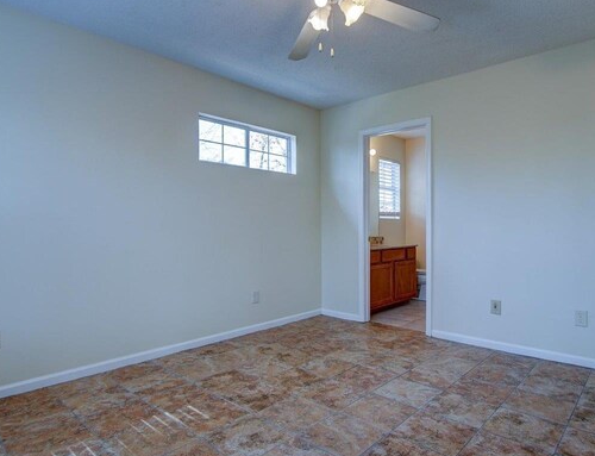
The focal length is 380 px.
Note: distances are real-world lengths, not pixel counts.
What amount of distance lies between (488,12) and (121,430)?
3.42 m

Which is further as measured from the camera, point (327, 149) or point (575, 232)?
point (327, 149)

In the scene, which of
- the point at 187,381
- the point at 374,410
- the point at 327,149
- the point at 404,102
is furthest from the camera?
the point at 327,149

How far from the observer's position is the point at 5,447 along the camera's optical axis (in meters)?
1.99

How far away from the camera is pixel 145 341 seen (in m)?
3.23

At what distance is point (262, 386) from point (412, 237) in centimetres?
453

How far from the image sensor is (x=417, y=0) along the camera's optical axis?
2.40 metres

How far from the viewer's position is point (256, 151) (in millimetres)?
4138

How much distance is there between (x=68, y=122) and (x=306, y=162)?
2.52 metres

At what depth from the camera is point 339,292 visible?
4.64m

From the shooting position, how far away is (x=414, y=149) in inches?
255

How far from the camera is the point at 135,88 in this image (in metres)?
3.17

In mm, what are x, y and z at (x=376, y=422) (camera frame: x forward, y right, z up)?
(2128, 452, -1101)

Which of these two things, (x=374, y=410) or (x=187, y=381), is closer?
(x=374, y=410)

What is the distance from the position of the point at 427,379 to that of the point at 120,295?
244 cm

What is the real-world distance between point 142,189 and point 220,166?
818mm

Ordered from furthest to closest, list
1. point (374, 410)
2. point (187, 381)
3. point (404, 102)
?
point (404, 102), point (187, 381), point (374, 410)

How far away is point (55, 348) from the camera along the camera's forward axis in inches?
109

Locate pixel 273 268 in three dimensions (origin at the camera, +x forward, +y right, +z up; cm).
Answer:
(423, -26, -45)

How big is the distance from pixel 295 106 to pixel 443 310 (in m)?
2.80

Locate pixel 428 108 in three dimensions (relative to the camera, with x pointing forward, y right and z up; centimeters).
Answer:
(379, 134, 120)

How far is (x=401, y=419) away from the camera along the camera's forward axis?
2.15m

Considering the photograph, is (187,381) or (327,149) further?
(327,149)
